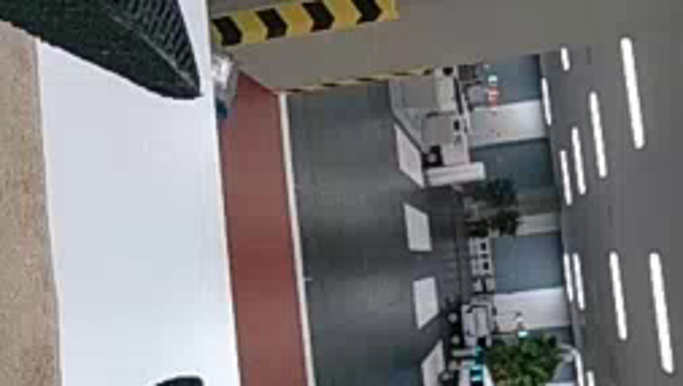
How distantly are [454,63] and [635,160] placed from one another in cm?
448.9

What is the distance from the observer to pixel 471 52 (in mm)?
2770

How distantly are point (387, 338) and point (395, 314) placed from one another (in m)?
0.479

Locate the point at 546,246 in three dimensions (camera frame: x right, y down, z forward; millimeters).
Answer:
(3740, 975, 10253)

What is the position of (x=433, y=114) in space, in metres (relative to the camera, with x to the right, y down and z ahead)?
(1.383, -1.161, 8.727)

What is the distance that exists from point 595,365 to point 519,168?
12.277 ft

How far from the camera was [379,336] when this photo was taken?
16.030 feet

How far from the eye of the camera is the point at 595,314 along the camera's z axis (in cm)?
917.8

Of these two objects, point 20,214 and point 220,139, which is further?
point 220,139

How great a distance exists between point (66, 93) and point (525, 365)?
911.5cm

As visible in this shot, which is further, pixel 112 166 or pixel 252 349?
pixel 252 349

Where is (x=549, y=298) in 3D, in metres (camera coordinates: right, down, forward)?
(3.769, 1.904, 10.135)

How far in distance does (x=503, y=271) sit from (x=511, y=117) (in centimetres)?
283.1

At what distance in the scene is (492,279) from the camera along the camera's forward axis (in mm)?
10484

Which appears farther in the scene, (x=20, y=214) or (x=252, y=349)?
(x=252, y=349)

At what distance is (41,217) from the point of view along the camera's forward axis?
1.391ft

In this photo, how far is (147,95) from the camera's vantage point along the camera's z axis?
568 millimetres

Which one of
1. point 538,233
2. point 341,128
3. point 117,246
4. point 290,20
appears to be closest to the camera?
point 117,246

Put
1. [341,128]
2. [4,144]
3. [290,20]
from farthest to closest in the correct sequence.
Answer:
1. [341,128]
2. [290,20]
3. [4,144]

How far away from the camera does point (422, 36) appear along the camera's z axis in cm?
255.0

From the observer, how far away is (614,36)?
266.8 centimetres

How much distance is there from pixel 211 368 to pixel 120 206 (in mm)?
193

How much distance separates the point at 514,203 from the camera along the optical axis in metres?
10.411
